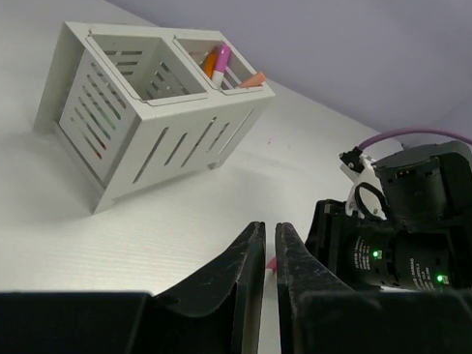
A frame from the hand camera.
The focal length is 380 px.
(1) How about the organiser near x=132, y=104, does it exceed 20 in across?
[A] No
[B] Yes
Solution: [A] No
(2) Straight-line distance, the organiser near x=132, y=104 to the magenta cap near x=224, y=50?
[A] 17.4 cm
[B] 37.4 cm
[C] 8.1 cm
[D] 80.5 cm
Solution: [A] 17.4 cm
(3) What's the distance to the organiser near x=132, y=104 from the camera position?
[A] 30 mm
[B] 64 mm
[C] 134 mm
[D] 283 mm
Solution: [D] 283 mm
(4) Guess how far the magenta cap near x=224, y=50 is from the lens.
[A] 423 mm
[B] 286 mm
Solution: [A] 423 mm
